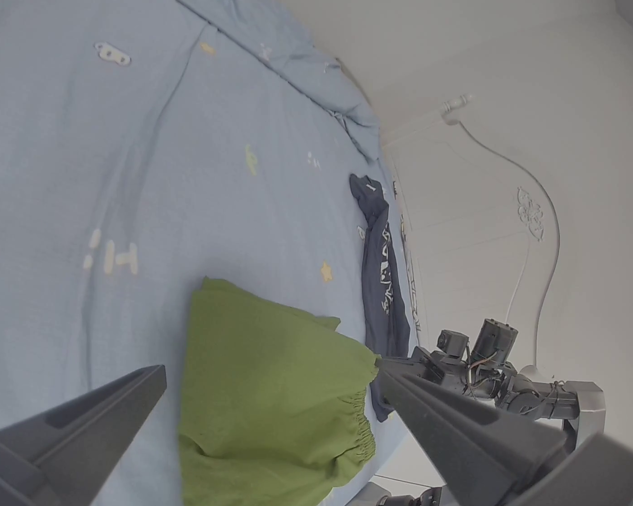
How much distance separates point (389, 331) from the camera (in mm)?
609

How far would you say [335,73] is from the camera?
64.6cm

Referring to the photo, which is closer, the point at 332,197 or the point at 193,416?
the point at 193,416

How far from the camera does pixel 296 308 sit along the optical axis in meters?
0.323

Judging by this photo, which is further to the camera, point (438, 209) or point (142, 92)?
point (438, 209)

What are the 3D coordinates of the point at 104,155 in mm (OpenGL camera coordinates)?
(-185, 90, -146)

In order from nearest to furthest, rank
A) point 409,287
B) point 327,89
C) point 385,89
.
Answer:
point 327,89
point 409,287
point 385,89

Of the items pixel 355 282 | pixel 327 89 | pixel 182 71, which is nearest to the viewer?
pixel 182 71

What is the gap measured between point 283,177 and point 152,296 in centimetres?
28.1

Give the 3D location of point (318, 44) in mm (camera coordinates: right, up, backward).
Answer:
(68, 1300, -1174)

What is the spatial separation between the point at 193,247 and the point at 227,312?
0.075m

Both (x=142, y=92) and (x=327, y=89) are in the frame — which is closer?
(x=142, y=92)

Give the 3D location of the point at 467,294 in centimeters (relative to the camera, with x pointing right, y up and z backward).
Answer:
(59.0, -15.7, -84.3)

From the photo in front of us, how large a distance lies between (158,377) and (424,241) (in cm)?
107.4

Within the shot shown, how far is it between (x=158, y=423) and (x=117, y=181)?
21.6cm

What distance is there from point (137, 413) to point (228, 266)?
194 mm

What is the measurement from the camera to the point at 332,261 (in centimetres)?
44.1

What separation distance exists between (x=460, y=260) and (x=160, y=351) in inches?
40.27

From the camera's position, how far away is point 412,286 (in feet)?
3.124

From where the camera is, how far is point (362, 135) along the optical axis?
2.656 feet

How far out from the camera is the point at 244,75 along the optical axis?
0.362 m

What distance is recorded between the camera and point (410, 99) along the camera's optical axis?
4.291ft

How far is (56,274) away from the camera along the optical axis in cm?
10.2
